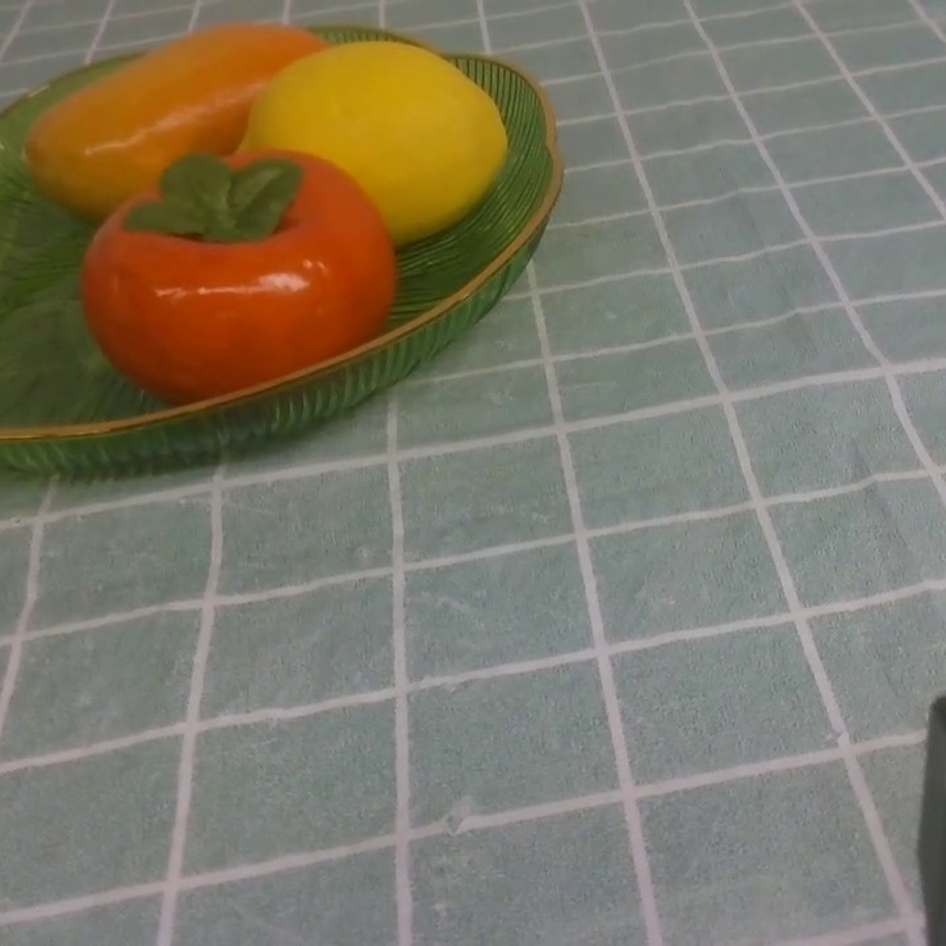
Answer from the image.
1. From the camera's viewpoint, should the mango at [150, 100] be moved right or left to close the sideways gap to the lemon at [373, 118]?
right
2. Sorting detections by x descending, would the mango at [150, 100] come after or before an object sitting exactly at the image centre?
after
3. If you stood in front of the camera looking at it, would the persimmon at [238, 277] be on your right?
yes
